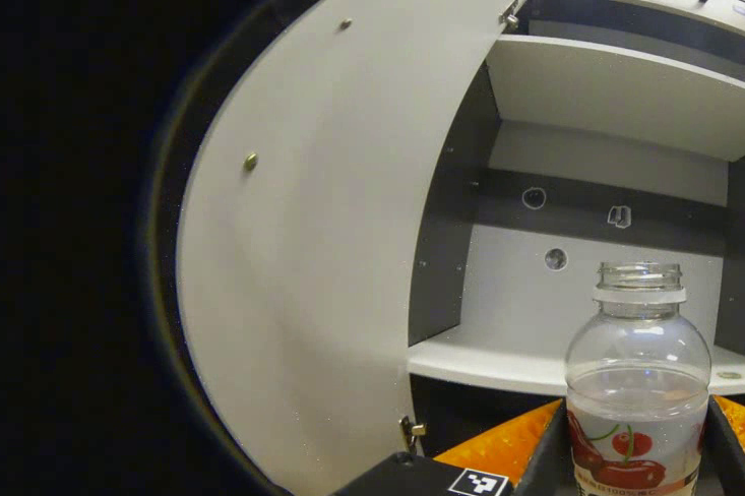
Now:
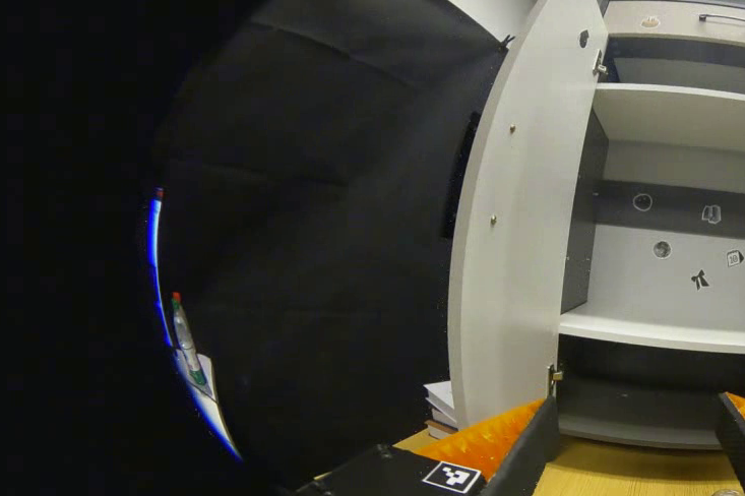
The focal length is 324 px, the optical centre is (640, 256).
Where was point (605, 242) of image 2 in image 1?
[483, 248]
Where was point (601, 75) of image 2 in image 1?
[508, 27]
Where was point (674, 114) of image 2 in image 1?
[589, 84]
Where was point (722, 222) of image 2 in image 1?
[632, 226]
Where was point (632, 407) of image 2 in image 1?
hidden
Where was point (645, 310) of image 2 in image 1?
[534, 337]
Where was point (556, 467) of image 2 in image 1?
out of view
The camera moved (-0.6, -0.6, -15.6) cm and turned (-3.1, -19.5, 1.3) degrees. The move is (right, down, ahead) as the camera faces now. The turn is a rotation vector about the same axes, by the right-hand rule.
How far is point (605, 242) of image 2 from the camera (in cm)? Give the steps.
In image 1: (483, 248)
Lens distortion: too large to triangulate
Estimated depth ≈ 72.8 cm
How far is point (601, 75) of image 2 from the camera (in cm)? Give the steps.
In image 1: (508, 27)
Lens distortion: too large to triangulate
Estimated depth ≈ 49.2 cm
